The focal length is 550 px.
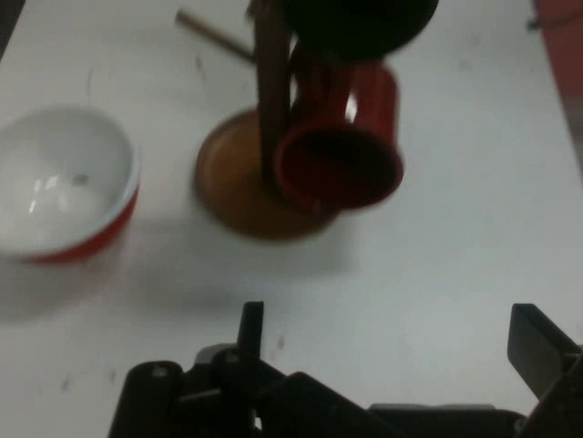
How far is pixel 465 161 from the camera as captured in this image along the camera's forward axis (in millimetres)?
531

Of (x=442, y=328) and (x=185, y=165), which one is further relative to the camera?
(x=185, y=165)

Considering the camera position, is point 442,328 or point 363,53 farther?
point 442,328

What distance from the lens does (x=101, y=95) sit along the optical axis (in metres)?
0.581

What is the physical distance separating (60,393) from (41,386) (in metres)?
0.017

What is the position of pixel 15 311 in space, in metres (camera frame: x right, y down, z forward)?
(-0.226, 0.076, 0.453)

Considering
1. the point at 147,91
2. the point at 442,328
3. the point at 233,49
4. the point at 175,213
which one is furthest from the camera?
the point at 147,91

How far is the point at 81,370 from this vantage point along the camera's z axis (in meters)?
0.428

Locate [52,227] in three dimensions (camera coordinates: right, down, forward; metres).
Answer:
(-0.210, 0.008, 0.487)

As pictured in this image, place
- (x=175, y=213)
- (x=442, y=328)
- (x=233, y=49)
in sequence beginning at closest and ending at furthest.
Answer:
(x=233, y=49) < (x=442, y=328) < (x=175, y=213)

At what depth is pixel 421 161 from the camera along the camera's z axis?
53.2cm

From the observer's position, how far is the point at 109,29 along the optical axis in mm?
632

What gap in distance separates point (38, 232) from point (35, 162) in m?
0.063

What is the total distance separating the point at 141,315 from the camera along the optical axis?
17.76 inches

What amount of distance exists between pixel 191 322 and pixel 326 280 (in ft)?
0.382

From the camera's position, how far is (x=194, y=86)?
587mm

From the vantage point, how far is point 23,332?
0.444 meters

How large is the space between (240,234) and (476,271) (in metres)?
0.206

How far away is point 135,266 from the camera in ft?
1.560

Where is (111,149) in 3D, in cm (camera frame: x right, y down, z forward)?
(-15.8, -6.0, 48.5)

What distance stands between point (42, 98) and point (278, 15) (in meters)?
0.349

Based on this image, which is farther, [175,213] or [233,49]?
[175,213]

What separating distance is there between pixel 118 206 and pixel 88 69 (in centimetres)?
23.8
